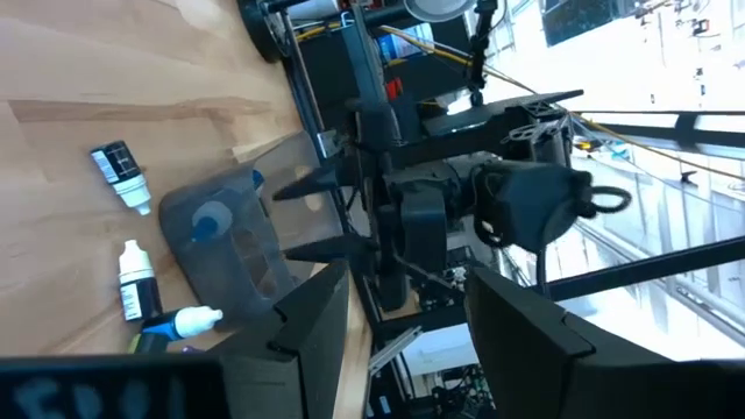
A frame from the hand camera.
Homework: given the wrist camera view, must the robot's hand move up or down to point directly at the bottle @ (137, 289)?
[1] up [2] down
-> 2
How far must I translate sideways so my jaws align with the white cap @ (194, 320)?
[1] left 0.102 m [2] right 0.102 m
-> 1
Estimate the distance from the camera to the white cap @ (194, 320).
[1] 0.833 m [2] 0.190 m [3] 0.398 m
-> 2
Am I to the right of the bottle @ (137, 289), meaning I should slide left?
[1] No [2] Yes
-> 2
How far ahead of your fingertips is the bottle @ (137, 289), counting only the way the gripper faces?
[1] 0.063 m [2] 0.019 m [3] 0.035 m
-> 1
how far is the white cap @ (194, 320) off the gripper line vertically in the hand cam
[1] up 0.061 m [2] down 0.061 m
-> 2
